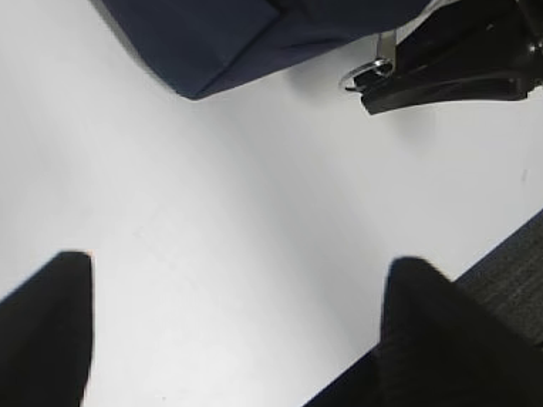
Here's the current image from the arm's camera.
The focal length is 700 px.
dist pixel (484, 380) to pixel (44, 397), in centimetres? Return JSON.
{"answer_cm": 5.6}

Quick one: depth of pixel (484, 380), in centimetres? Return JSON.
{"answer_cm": 8.5}

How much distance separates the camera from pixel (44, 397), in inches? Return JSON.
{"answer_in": 3.7}

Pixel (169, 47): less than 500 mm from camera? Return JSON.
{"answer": true}

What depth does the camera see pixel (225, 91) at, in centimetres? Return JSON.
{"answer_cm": 34.5}

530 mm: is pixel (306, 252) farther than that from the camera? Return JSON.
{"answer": false}

